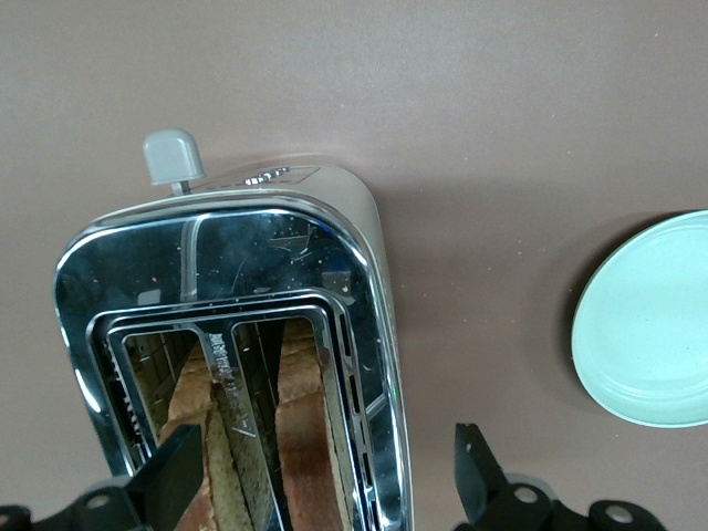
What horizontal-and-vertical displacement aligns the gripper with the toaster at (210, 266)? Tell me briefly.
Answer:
About 2.0 in to the left and 2.5 in up.
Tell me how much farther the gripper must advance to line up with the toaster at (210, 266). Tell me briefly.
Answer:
Approximately 0.8 in.
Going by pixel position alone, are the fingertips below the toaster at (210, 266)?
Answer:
Yes.
